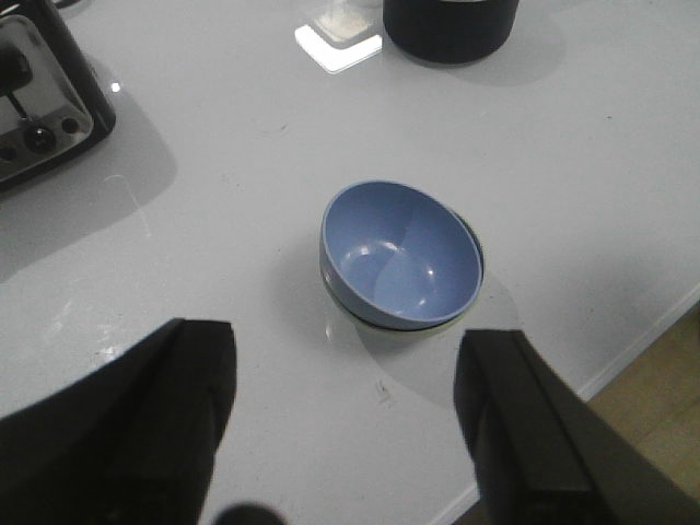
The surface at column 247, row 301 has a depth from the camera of 475 millimeters.
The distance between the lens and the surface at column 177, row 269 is 494 millimeters.
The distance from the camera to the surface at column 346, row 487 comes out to 389 millimeters.
